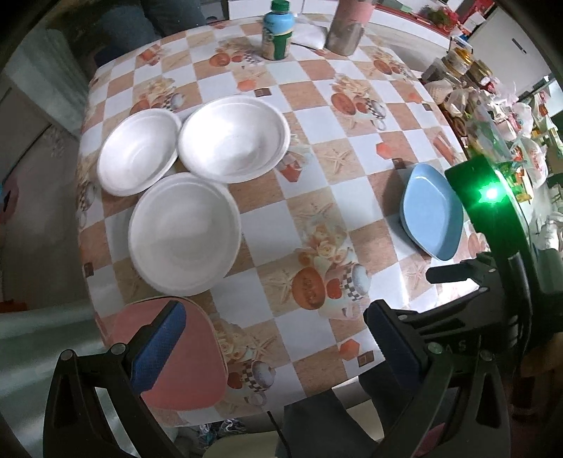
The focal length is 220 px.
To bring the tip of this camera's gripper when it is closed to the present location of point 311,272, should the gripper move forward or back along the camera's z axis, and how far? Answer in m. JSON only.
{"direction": "forward", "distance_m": 0.138}

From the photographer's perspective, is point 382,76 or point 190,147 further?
point 382,76

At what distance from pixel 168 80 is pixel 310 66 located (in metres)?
0.273

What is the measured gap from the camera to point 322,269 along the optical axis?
270mm

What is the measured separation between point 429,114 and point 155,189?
1.762ft

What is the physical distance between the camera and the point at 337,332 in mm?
261

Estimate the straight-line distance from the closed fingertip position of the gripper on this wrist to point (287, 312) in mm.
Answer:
141

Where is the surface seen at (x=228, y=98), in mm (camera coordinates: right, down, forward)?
(-64, -190, 239)

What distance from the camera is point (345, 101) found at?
12.15 inches

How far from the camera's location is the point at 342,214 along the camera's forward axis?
28.2 cm

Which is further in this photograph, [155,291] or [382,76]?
[382,76]

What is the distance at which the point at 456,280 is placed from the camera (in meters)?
0.164

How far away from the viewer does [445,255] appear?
0.279 m

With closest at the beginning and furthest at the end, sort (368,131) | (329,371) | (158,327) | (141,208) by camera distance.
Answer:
1. (158,327)
2. (141,208)
3. (329,371)
4. (368,131)

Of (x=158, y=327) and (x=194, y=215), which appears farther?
(x=194, y=215)

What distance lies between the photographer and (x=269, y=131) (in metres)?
0.264

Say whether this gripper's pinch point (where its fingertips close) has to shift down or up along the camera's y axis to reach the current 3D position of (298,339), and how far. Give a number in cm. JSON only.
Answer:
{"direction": "down", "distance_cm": 9.2}

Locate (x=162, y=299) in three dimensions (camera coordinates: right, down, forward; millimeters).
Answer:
(-133, 68, 219)

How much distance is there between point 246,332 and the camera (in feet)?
0.827

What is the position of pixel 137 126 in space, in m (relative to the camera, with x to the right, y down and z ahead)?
(-0.205, -0.168, 0.238)

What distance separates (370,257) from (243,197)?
0.189m

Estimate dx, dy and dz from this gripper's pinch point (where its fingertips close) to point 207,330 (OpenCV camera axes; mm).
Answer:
(-77, 65, 87)

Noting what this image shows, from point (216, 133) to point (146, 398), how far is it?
15.28 inches

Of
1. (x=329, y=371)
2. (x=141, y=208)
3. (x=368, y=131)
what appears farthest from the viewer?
(x=368, y=131)

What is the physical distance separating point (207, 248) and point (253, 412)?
24.1 cm

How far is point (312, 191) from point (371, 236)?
4.05 inches

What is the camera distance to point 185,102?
0.927 ft
